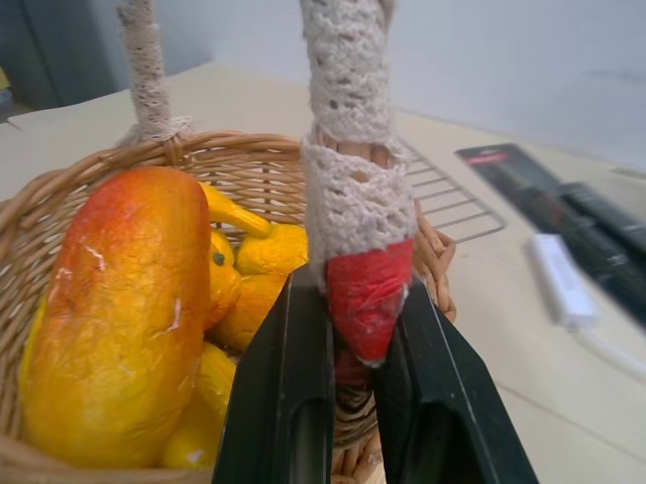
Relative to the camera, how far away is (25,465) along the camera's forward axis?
102 millimetres

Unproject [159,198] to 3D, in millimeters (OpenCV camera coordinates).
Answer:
(-54, -15, 138)

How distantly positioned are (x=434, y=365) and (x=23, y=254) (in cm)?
18.5

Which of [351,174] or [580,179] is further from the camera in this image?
[580,179]

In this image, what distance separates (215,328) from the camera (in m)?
0.20

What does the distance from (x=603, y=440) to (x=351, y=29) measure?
0.27 m

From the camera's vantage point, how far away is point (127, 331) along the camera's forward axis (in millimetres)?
118

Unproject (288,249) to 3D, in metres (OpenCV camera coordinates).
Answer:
(-0.016, 0.005, 0.229)

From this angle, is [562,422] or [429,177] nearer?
[562,422]

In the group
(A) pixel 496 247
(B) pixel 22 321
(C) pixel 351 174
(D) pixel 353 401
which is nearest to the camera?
(C) pixel 351 174

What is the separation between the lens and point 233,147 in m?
0.25

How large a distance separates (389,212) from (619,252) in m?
0.37

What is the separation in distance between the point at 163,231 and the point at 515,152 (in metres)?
0.51

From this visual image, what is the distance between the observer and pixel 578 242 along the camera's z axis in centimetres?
35.9

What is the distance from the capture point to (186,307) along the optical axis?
0.440ft

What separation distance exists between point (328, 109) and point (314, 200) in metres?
0.01

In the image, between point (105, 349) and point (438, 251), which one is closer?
point (105, 349)

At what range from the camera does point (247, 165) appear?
0.26 meters

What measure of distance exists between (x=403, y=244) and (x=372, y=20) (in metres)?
0.04

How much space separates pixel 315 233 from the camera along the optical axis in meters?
0.07

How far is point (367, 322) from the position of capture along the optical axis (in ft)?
0.21

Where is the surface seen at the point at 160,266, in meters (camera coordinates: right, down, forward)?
(-0.050, 0.008, 0.127)

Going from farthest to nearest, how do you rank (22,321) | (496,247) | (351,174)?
(496,247), (22,321), (351,174)
